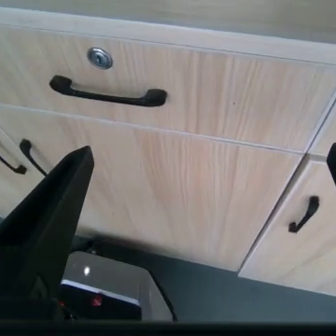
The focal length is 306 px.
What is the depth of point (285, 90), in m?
0.278
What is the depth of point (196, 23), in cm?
23.9
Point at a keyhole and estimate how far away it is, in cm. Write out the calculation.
Pixel: (99, 57)
Endpoints: (88, 50), (112, 65)
Span in pixels = sqrt((112 - 88)^2 + (65 - 50)^2) = 28 px
True span: about 2.5 cm
Distance from the camera = focal length * true span / span in pixels = 306 * 2.5 / 28 = 27.3 cm
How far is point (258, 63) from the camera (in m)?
0.257
